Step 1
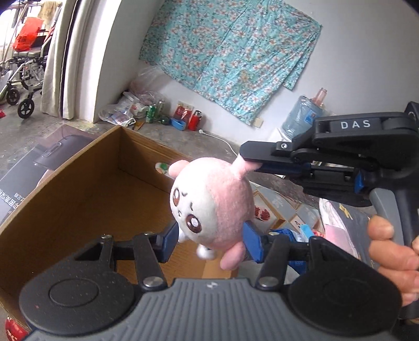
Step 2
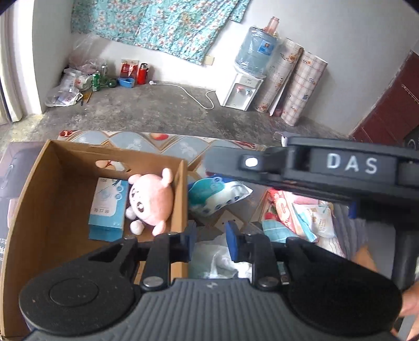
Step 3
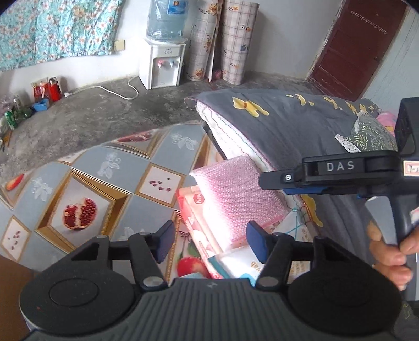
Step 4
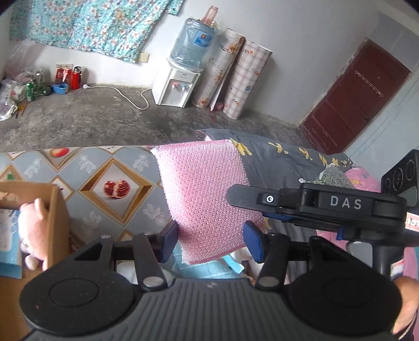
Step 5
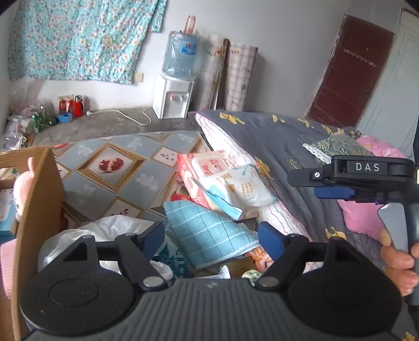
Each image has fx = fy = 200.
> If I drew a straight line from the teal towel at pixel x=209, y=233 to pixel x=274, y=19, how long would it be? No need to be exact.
7 feet
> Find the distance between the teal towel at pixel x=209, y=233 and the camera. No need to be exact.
1 foot
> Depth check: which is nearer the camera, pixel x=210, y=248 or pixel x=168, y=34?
pixel x=210, y=248
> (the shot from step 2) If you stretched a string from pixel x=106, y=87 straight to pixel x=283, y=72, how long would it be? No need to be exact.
5 feet
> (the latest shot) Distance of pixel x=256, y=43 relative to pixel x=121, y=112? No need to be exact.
5 feet
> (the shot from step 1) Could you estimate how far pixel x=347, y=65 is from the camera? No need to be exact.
4 feet
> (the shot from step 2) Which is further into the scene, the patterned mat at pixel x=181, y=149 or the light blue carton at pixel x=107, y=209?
the patterned mat
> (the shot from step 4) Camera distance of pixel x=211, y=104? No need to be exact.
6 feet
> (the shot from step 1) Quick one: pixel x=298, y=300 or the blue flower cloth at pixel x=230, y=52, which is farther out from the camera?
the blue flower cloth at pixel x=230, y=52
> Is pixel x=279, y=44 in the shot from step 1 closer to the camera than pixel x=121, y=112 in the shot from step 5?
yes
